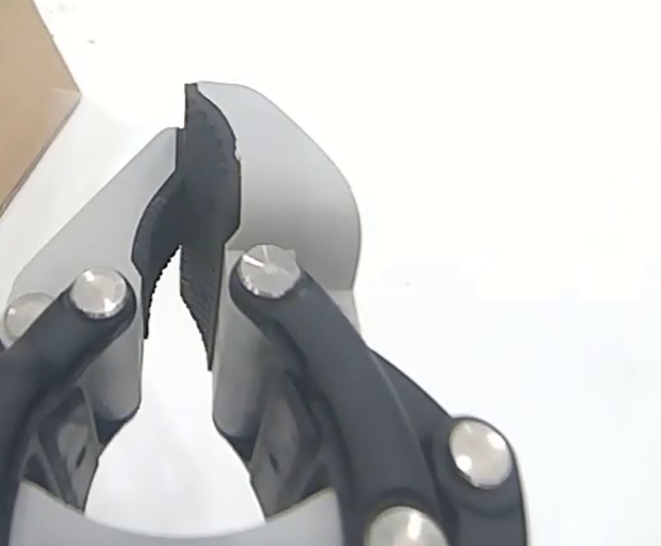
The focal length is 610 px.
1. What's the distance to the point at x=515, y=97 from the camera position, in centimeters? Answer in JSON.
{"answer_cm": 32.9}
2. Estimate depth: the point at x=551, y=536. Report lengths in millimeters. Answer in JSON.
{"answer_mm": 261}
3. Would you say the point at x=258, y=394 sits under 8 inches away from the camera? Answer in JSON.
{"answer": true}
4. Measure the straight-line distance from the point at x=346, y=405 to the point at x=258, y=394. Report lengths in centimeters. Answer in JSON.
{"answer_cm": 2.1}
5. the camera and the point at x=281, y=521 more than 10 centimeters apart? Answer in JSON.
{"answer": false}
